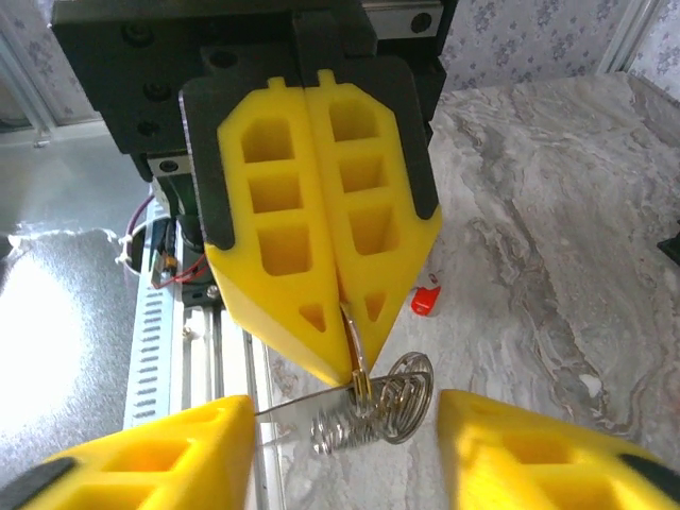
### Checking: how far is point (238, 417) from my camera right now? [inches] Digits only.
3.3

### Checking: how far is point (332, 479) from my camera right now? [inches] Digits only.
13.1

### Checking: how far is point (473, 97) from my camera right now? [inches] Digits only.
27.8

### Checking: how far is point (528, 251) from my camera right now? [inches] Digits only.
19.1

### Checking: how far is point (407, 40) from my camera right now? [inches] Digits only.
5.0

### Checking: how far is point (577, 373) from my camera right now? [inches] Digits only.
15.3

